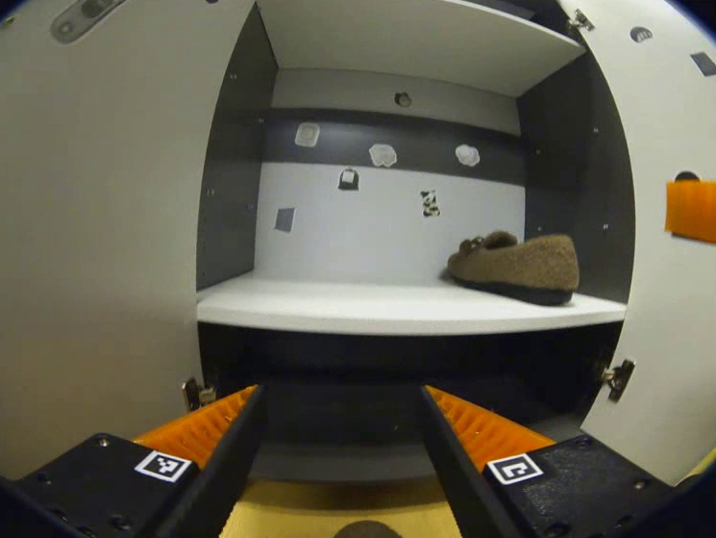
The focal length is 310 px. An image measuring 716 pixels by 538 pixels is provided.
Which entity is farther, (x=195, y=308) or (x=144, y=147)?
(x=195, y=308)

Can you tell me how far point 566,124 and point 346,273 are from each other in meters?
0.465

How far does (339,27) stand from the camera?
0.325 m

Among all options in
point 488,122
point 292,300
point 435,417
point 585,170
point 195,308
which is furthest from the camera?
point 488,122

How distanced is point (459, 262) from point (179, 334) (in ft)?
1.193

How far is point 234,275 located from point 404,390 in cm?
32.3

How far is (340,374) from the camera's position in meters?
0.492

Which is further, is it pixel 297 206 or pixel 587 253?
pixel 297 206

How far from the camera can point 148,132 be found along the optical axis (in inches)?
5.16

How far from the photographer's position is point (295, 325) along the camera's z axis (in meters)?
0.227

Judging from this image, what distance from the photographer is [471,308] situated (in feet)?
0.938

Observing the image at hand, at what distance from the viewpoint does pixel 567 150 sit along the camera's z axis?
14.24 inches

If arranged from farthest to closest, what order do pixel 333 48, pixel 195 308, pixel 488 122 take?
pixel 488 122 > pixel 333 48 > pixel 195 308

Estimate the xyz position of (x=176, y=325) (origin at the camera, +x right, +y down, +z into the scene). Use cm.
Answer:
(-13.3, 4.8, 19.4)

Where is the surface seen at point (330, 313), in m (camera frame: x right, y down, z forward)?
(-0.022, 0.040, 0.240)

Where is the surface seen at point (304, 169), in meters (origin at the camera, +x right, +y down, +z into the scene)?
(-0.087, -0.183, 0.470)

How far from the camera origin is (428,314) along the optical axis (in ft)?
0.851

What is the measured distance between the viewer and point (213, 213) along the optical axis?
0.974 feet

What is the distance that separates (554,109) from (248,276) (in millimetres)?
580

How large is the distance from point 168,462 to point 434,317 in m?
0.223

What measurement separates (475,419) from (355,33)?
53.8 cm

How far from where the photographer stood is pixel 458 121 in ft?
1.560

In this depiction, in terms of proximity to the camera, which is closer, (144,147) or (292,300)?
(144,147)
